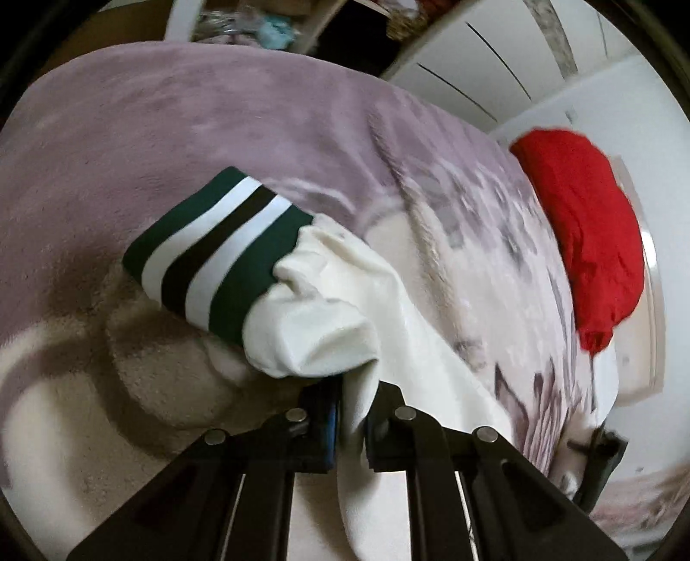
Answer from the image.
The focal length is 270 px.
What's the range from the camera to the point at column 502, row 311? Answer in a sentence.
Relative to the camera, the point at column 502, row 311 sits at a depth of 283 millimetres.
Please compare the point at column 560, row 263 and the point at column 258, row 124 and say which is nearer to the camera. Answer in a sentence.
In the depth comparison of the point at column 560, row 263 and the point at column 258, row 124, the closer one is the point at column 258, row 124.
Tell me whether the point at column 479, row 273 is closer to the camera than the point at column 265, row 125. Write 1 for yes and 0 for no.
0
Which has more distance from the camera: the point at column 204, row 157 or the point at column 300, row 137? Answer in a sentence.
Checking the point at column 300, row 137 against the point at column 204, row 157, the farther from the camera turns out to be the point at column 300, row 137.
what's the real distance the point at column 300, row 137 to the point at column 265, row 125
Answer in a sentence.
The point at column 265, row 125 lies at a distance from the point at column 300, row 137 of about 31 millimetres.
